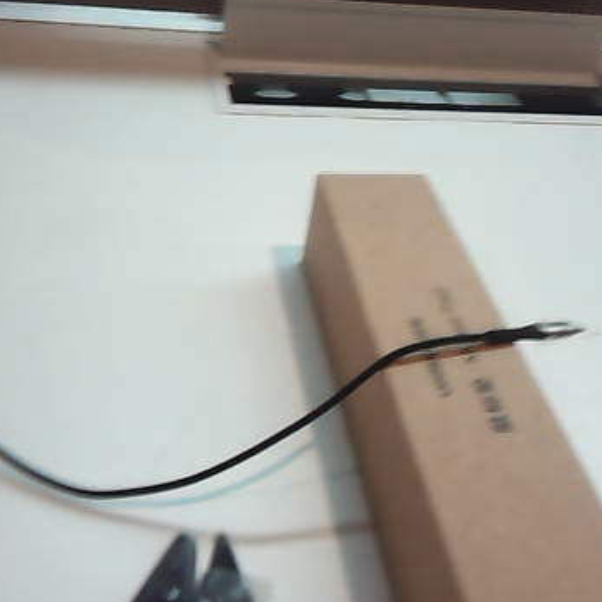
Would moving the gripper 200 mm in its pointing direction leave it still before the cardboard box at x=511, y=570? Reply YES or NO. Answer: NO
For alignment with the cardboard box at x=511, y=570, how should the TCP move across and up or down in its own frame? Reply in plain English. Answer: The in-plane displacement from the gripper axis to the cardboard box at x=511, y=570 amounts to 8.5 cm right and 13.8 cm down.
